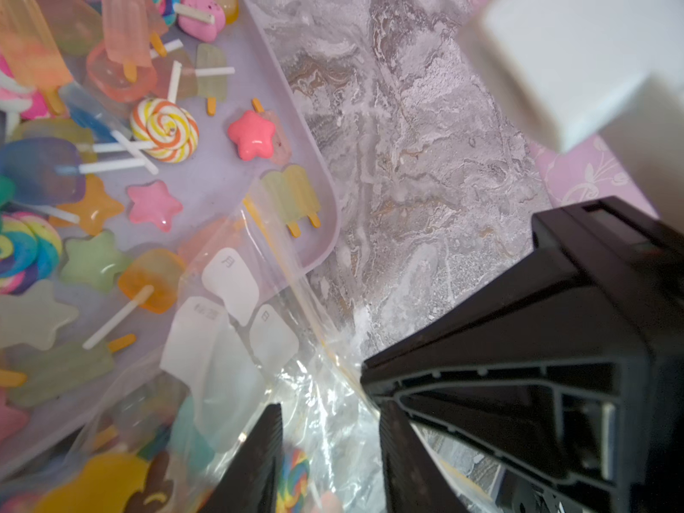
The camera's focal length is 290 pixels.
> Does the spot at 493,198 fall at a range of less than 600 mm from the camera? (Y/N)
Y
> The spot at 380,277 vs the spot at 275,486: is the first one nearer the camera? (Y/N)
N
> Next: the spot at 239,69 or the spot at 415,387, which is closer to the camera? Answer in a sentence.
The spot at 415,387 is closest.
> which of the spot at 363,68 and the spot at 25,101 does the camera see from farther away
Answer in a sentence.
The spot at 363,68 lies farther out.
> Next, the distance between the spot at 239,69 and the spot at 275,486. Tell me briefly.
Around 179 mm, point to point.
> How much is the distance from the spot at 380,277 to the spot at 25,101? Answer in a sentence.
The distance is about 184 mm.
